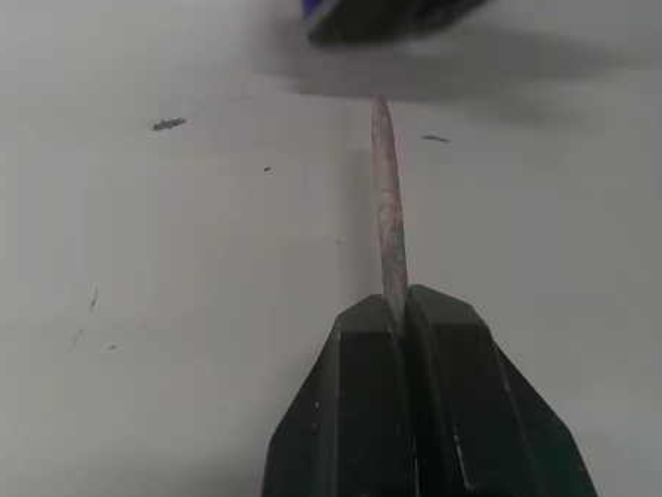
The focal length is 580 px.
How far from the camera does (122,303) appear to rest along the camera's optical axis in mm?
112

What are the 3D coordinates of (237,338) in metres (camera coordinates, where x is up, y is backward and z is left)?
(-0.017, -0.108, 0.017)

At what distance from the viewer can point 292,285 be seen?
0.114 m

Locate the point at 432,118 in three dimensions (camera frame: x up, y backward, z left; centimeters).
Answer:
(3.1, -13.8, -2.4)

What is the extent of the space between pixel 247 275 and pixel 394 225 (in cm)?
3.1

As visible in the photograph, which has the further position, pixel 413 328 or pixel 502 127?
pixel 502 127

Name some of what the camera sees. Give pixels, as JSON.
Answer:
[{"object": "lace", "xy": [386, 208]}]

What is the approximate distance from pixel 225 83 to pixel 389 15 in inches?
1.77

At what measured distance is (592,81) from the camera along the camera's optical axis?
14.7 centimetres

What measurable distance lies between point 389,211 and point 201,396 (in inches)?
1.97

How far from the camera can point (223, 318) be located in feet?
0.362

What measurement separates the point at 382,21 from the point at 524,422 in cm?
9.6

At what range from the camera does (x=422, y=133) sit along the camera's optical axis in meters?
0.135

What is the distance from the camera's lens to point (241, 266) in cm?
11.7

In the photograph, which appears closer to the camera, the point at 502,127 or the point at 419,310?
the point at 419,310

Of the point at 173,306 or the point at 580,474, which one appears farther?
the point at 173,306

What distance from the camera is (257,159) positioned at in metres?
0.133

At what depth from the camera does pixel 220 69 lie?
15.0 centimetres
